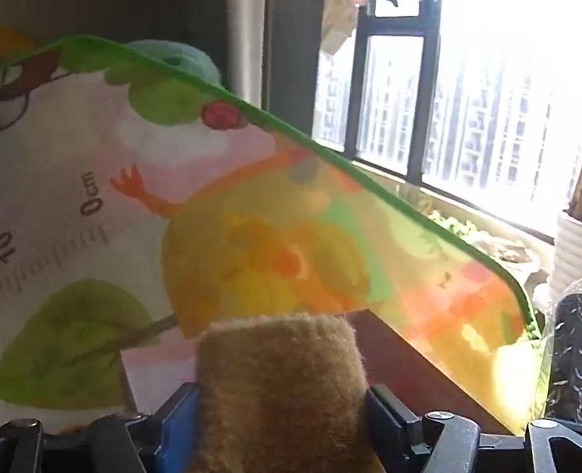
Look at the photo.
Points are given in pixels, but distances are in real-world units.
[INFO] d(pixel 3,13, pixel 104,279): 98.7 centimetres
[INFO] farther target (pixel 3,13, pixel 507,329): pixel 3,13
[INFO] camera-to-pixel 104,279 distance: 41.1 centimetres
